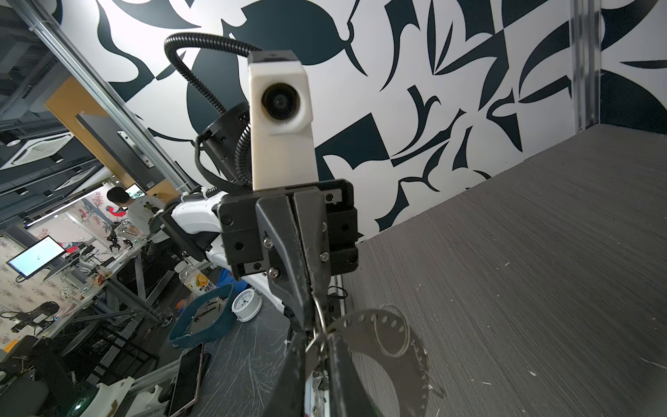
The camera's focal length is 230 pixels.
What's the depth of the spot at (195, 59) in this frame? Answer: Roughly 21.8 inches.
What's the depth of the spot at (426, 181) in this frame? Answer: Roughly 27.6 inches.
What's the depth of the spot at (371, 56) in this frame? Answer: Roughly 21.8 inches.
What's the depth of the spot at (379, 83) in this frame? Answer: Roughly 22.9 inches.
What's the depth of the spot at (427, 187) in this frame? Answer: Roughly 28.0 inches.
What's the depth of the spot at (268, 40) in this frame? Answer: Roughly 21.1 inches.
